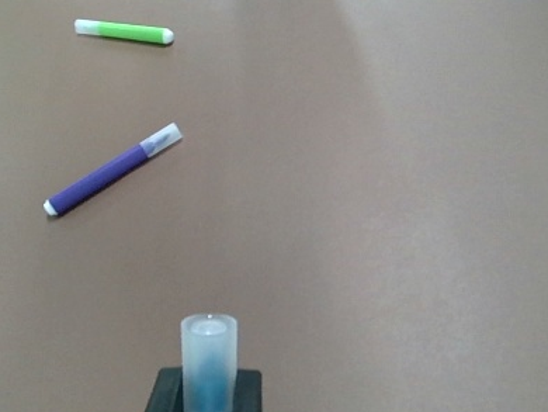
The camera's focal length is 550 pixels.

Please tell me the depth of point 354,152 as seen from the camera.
About 43 centimeters.
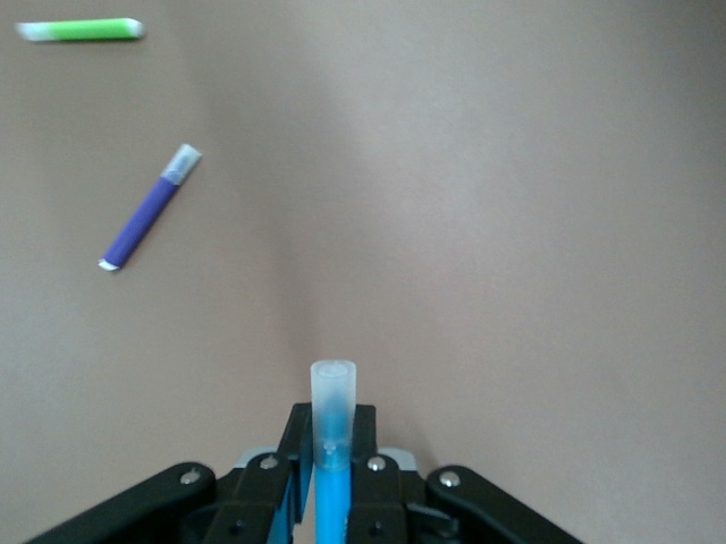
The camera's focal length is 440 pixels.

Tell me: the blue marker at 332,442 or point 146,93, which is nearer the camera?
The blue marker at 332,442.
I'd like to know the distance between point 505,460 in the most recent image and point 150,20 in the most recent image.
About 50 centimeters.
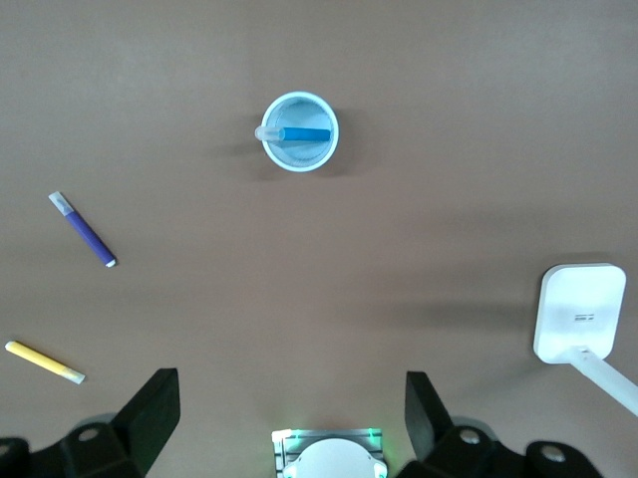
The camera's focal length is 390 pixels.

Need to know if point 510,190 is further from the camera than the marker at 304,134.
Yes.
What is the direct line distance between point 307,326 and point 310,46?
About 41 centimeters.
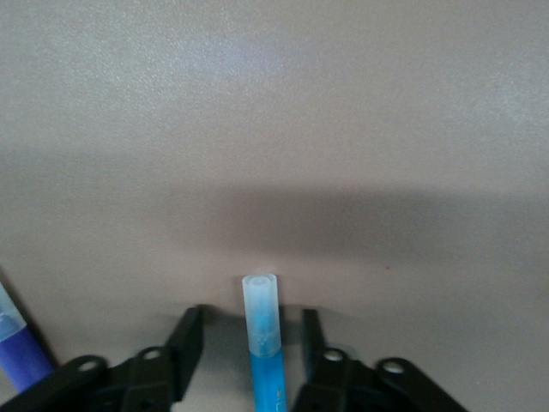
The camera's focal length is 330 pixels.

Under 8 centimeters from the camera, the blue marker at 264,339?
No.
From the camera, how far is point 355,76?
About 14 centimeters.
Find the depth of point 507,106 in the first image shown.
About 43 centimeters.
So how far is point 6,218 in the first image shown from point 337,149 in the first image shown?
About 29 centimeters.
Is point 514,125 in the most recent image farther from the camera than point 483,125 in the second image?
No.
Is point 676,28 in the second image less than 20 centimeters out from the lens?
No.
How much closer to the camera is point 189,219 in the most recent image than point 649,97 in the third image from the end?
17 centimeters.
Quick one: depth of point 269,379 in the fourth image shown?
About 16 centimeters.
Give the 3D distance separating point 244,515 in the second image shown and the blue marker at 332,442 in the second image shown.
About 6 centimeters.
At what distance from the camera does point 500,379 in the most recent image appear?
About 17 centimeters.
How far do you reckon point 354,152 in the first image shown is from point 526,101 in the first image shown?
About 14 centimeters.
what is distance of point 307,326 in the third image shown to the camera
About 63 centimeters.
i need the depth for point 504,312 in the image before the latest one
About 62 centimeters.
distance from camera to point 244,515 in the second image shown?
About 9 centimeters.
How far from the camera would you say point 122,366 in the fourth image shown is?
About 12 centimeters.
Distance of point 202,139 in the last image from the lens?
About 14 centimeters.
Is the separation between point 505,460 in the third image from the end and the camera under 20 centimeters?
No.
